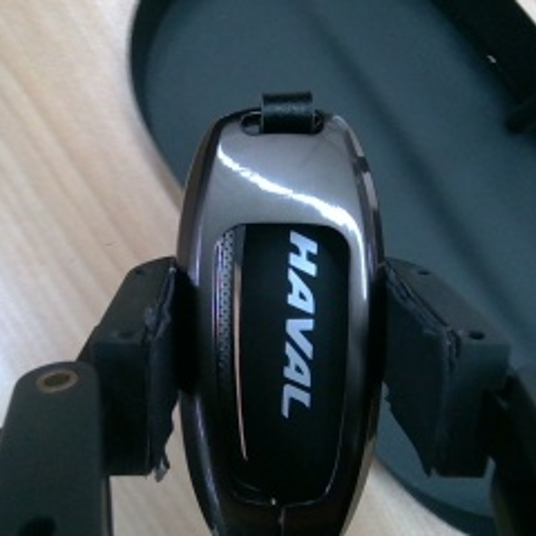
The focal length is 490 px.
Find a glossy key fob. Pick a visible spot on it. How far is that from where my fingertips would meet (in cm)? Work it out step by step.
Where the fingertips would meet: at (273, 305), depth: about 11.2 cm
Glossy key fob: at (278, 311), depth: about 8.8 cm
Forward = object depth - fingertip depth = 8.8 - 11.2 = -2.4 cm
Right of the fingertips: about -0.1 cm
Down from the fingertips: about -0.1 cm
Straight-line distance = sqrt(forward^2 + right^2 + down^2) = sqrt((-2.4)^2 + (-0.1)^2 + (-0.1)^2) = 2.4 cm
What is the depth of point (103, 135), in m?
0.23
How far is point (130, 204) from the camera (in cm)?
22.1
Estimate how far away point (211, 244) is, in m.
0.09
